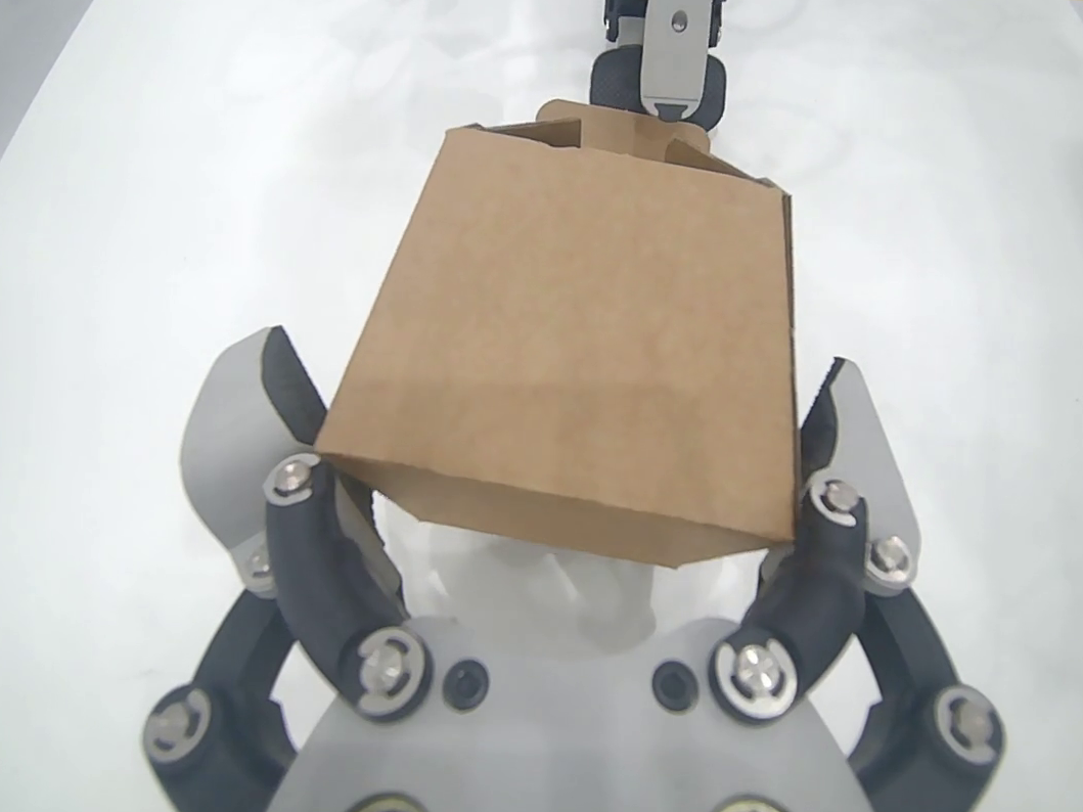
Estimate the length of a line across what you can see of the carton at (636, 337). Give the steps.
True size ≈ 8.5 cm
Endpoints: (381, 287), (794, 369)
Size in pixels = √((794 - 381)² + (369 - 287)²) = 421 px
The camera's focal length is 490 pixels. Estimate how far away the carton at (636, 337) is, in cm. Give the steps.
Depth = focal length × true size / size in pixels = 490 × 8.5 / 421 = 9.9 cm
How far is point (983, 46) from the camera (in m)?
0.27
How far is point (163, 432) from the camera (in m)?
0.17
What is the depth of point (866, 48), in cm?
25.7
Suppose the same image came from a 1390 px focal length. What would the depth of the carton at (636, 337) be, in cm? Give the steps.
Depth = focal length × true size / size in pixels = 1390 × 8.5 / 421 = 28.1 cm
